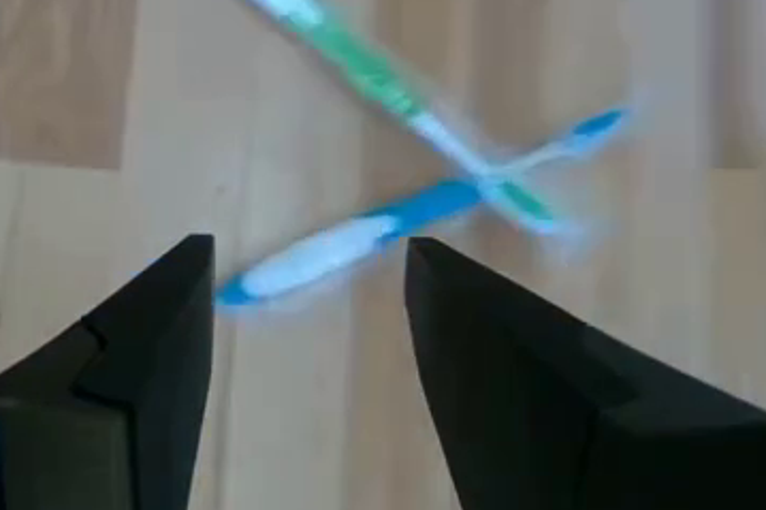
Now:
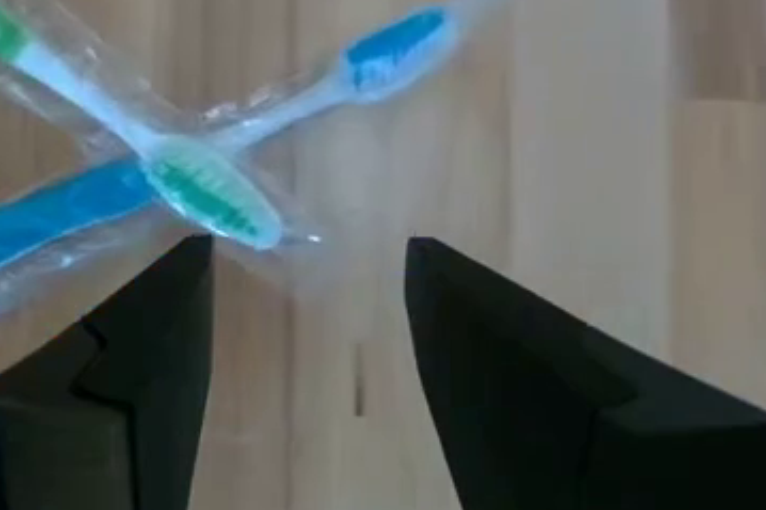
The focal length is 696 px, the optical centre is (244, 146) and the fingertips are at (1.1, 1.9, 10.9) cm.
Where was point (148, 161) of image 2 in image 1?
[487, 179]
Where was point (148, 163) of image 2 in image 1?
[487, 181]
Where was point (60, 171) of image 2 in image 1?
[431, 182]
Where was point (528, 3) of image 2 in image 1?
[645, 101]
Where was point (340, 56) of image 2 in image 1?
[569, 129]
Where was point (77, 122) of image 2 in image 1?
[441, 155]
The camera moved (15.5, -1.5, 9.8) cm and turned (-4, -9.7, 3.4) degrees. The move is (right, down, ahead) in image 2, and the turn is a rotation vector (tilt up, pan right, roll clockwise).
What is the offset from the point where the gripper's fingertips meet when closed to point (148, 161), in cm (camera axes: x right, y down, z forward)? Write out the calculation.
In image 1: (487, 179)
Lens distortion: small
Without the rotation = (487, 179) rotated by (4, 9.7, -3.4) degrees = (629, 112)
Parallax in x = 629 - 148 = 481 px
Pixels from centre = 629 - 244 = 385 px
Depth = (focal length * move right - pixels from centre * move ahead) / parallax = (696 * 15.5 - 385 * 9.8) / 481 = (10788 - 3773) / 481 = 7015 / 481 = 14.6 cm
Right of the camera = (x - centre x) * depth / focal length = (148 - 244) * 14.6 / 696 = -2.0 cm
Down from the camera = (y - centre y) * depth / focal length = (161 - 146) * 14.6 / 696 = 0.3 cm
Offset = (right, down, depth) - fingertips = (-2.0, 0.3, 14.6) - (1.1, 1.9, 10.9) = (-3.1, -1.6, 3.7) cm
If I closed now, would that point be between the fingertips? no
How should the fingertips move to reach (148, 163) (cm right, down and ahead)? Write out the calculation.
In image 1: (487, 181)
Lens distortion: small
Without the rotation = (487, 181) rotated by (4, 9.7, -3.4) degrees = (629, 114)
Parallax in x = 629 - 148 = 481 px
Pixels from centre = 629 - 244 = 385 px
Depth = (focal length * move right - pixels from centre * move ahead) / parallax = (696 * 15.5 - 385 * 9.8) / 481 = (10788 - 3773) / 481 = 7015 / 481 = 14.6 cm
Right of the camera = (x - centre x) * depth / focal length = (148 - 244) * 14.6 / 696 = -2.0 cm
Down from the camera = (y - centre y) * depth / focal length = (163 - 146) * 14.6 / 696 = 0.4 cm
Offset = (right, down, depth) - fingertips = (-2.0, 0.4, 14.6) - (1.1, 1.9, 10.9) = (-3.1, -1.5, 3.7) cm
If I closed now, would that point be between the fingertips? no
